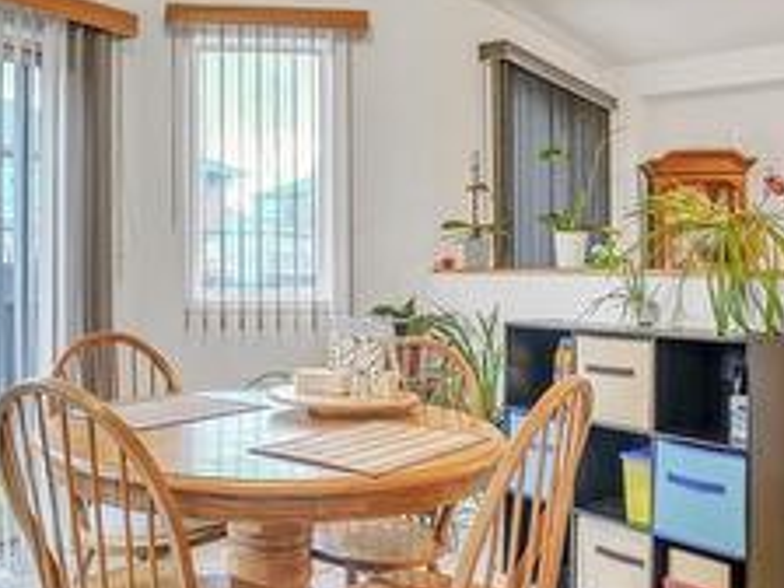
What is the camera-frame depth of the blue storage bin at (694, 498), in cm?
256.6
